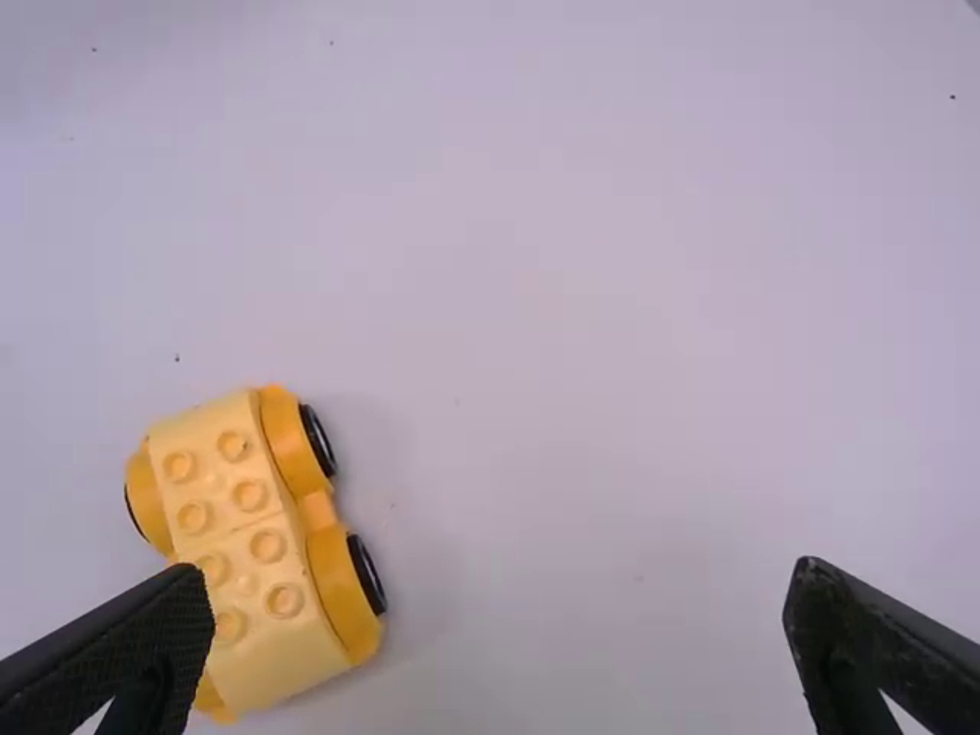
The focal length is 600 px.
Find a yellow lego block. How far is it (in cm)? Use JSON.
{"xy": [230, 489], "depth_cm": 17.1}
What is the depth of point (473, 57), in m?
0.29
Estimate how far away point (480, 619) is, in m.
0.20
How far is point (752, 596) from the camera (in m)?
0.21
